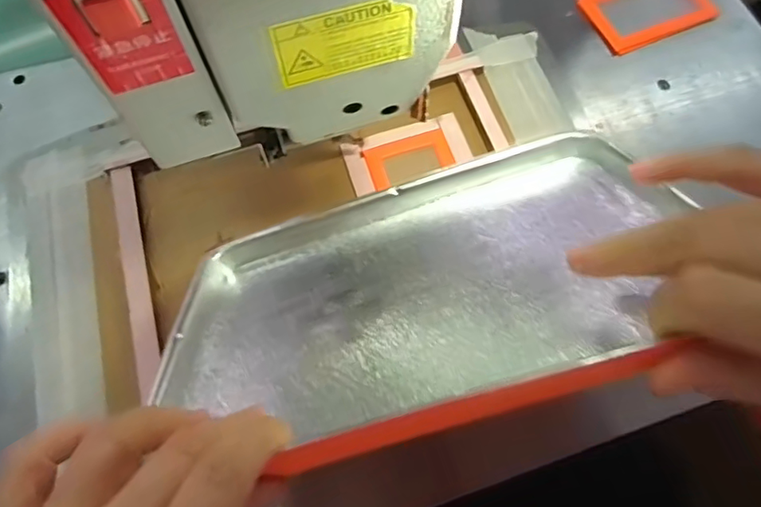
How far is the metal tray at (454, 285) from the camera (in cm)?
29.1
